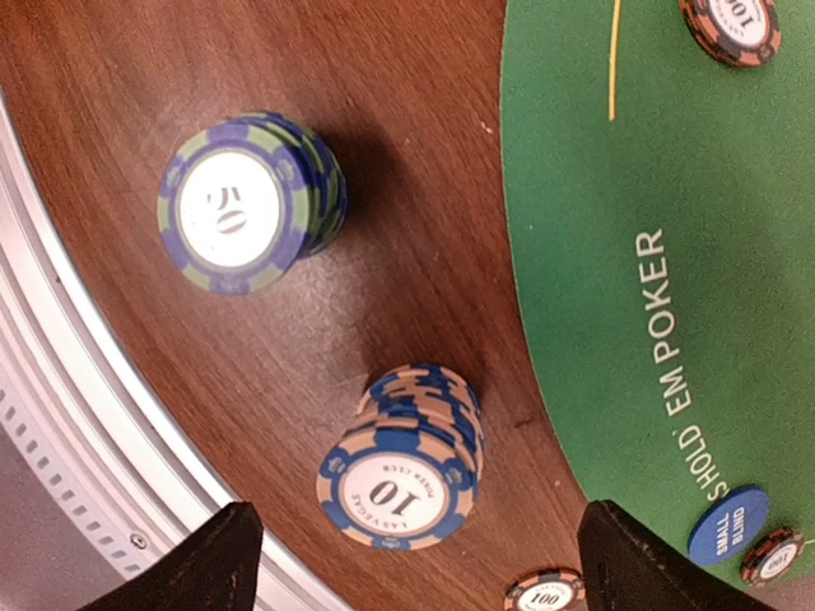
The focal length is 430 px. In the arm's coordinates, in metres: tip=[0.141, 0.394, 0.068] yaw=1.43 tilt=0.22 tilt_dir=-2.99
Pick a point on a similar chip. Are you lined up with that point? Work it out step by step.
Similar chip: at (544, 591)
Spot straight below the gripper: (423, 510)
Error right in the image ≈ 0.054 m
Error up in the image ≈ -0.094 m
Image right, in the arm's axes = (cos(yaw), sin(yaw)) = (cos(1.43), sin(1.43)) = (0.140, 0.990)
Image up, in the arm's axes = (-sin(yaw), cos(yaw)) = (-0.990, 0.140)
Move = error right × image right + error up × image up = 0.054 × (0.140, 0.990) + (-0.094) × (-0.990, 0.140) = (0.101, 0.040) m
New position = tip + move = (0.141, 0.394) + (0.101, 0.040) = (0.242, 0.434) m
Length of the move = √(0.101² + 0.040²) = 0.109 m
Lined up (within 0.02 m)? 0.109 ≥ 0.02, so no
